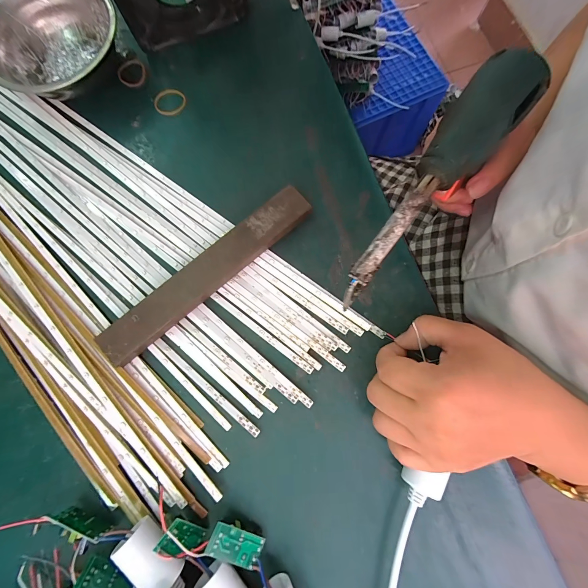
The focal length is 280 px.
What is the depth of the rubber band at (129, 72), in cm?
29.1
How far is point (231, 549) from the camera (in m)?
0.197
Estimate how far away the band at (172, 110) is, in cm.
28.4
